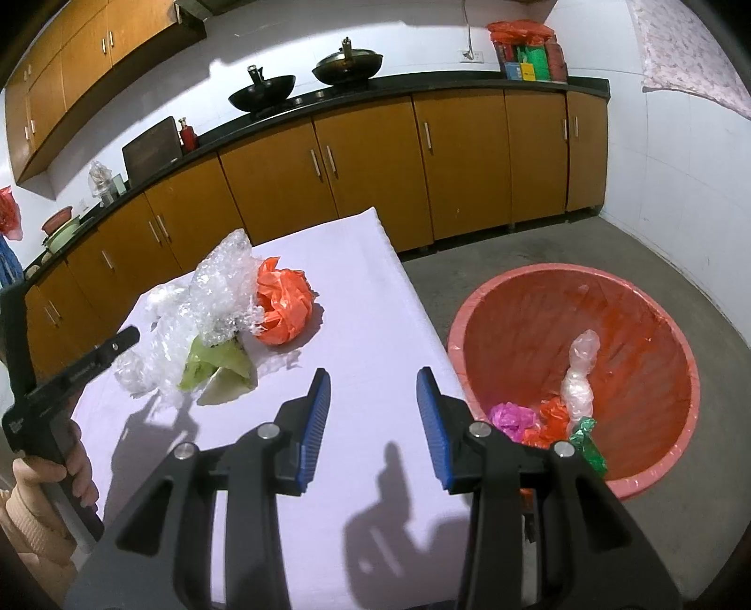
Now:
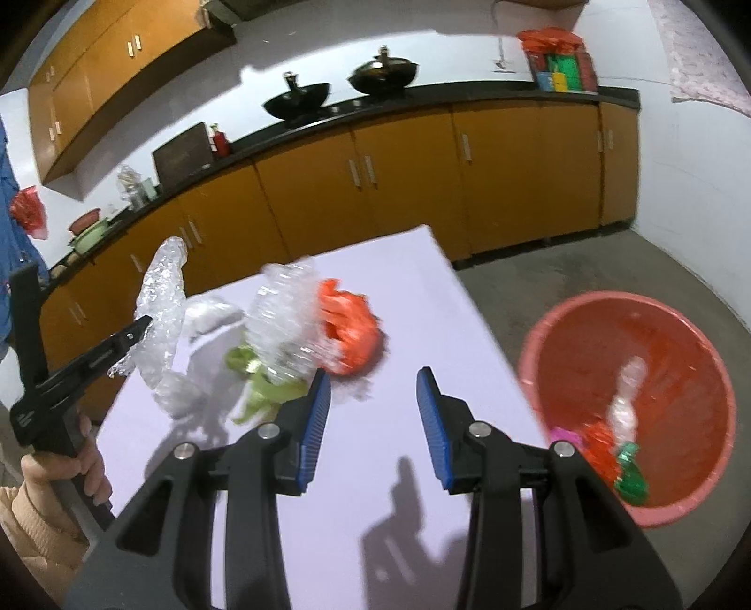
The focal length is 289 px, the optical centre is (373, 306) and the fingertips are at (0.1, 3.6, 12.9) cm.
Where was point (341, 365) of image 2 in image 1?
[270, 332]
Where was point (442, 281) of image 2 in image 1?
[381, 258]
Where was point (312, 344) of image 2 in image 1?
[242, 311]
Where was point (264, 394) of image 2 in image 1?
[199, 356]
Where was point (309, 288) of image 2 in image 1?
[243, 261]
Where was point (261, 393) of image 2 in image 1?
[197, 355]
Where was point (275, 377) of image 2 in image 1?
[208, 341]
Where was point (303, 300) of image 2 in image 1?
[239, 273]
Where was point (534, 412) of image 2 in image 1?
[460, 377]
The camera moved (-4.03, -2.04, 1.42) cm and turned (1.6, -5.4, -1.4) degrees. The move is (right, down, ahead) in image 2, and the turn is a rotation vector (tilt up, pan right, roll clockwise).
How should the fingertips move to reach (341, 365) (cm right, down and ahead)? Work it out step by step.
Same point in image 1: (270, 332)
Lens distortion: too large to triangulate
Estimated depth ≈ 25.7 cm
Right of the camera ≈ -2.9 cm
Down from the camera ≈ 5.4 cm
Offset = (right, down, depth) - fingertips = (-2.9, 5.4, 25.7) - (0.1, 3.6, 12.9) = (-3.0, 1.8, 12.8) cm
If I closed now, would that point be between the fingertips? no
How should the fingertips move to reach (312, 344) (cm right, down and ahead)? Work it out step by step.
Same point in image 1: (242, 311)
Lens distortion: too large to triangulate
Estimated depth ≈ 24.3 cm
Right of the camera = (x - centre x) * depth / focal length = (312 - 373) * 24.3 / 289 = -5.1 cm
Down from the camera = (y - centre y) * depth / focal length = (344 - 306) * 24.3 / 289 = 3.2 cm
Offset = (right, down, depth) - fingertips = (-5.1, 3.2, 24.3) - (0.1, 3.6, 12.9) = (-5.2, -0.4, 11.4) cm
If I closed now, would that point be between the fingertips? no
